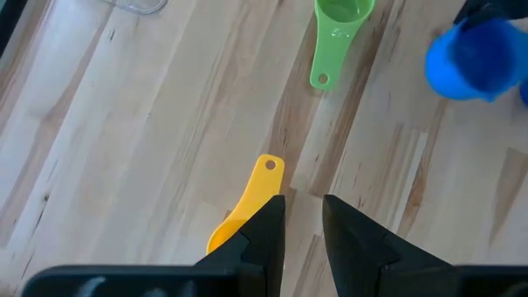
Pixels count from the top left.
### If my eyes are on the green measuring cup at (342, 14) and I'm where the camera is, should I glance right or left to spot the blue cup at (483, 58)?
Right

### Which direction should a lid resting on the yellow measuring cup at (263, 188) be shifted in the image to cover the blue cup at (483, 58) instead, left or right?
Right

### If the robot collected items in top-down order as shown in the photo, which of the green measuring cup at (342, 14) or the yellow measuring cup at (263, 188) would be collected earlier?
The green measuring cup

